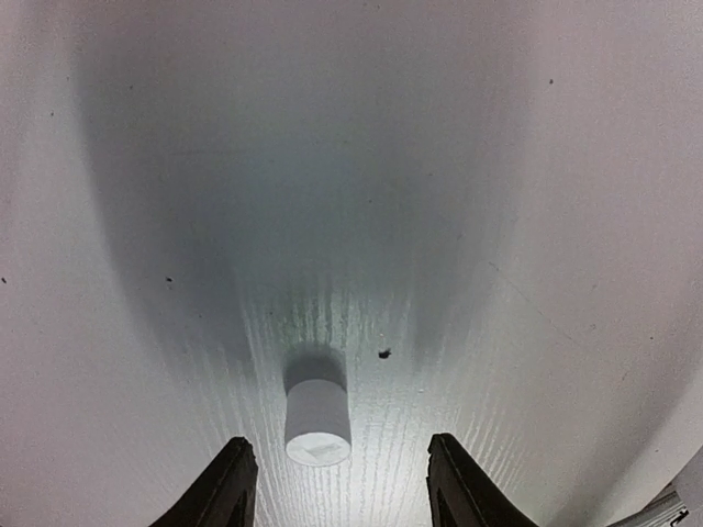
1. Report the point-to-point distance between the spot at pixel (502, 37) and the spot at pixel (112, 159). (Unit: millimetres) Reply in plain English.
My estimate is 95 millimeters.
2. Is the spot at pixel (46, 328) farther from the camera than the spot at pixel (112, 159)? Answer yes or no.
yes
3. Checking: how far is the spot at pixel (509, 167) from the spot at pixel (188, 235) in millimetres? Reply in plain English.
Around 81 millimeters.
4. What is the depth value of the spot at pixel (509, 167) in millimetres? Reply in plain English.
85 millimeters from the camera.
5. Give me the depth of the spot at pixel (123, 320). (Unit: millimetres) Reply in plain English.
The depth is 99 millimeters.
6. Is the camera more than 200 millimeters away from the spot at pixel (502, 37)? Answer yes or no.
no
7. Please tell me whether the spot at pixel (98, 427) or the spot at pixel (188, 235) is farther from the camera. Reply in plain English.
The spot at pixel (98, 427) lies farther out.
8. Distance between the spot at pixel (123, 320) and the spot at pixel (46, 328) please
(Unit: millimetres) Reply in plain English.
About 35 millimeters apart.
